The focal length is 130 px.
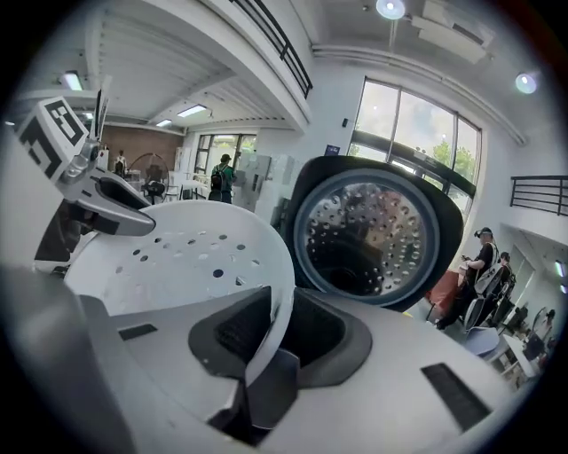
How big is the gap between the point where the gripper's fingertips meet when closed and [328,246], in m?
0.154

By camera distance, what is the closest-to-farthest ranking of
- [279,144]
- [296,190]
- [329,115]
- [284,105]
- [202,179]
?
[296,190]
[284,105]
[329,115]
[279,144]
[202,179]

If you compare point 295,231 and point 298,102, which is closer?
point 295,231

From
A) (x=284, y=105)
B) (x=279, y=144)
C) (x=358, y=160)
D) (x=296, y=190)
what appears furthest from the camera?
(x=279, y=144)

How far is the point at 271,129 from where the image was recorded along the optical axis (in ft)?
10.036

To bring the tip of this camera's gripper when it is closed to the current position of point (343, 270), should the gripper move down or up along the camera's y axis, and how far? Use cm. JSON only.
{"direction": "down", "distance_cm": 3.2}

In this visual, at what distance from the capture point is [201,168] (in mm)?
4804

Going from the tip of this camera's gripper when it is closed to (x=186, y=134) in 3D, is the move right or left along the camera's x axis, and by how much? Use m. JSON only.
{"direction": "left", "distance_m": 4.317}

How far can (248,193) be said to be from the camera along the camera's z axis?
318.4 cm

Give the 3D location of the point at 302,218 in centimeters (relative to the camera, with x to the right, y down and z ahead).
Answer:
(3.3, -1.0, 23.6)

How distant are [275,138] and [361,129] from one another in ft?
6.802

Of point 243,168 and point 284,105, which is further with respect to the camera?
point 243,168

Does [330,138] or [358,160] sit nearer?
[358,160]

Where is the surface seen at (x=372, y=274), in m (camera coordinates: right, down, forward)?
(0.151, 0.086, 0.197)

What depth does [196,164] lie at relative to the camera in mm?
4902

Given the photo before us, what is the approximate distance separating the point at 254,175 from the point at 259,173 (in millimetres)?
155

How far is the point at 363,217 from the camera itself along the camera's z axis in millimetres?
190

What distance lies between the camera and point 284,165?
280.8cm

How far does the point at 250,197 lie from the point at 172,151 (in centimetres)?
492.0

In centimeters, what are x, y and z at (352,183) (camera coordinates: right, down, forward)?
(10.0, -5.9, 17.8)

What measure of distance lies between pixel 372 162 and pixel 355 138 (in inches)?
131.68

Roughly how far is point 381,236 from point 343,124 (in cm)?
328.7

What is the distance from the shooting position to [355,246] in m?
0.208

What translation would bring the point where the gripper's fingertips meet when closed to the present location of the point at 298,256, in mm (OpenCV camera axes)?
(36, 10, 149)

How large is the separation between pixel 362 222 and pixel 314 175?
105 mm

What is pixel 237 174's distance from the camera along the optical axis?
3.225m

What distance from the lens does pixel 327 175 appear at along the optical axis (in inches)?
7.44
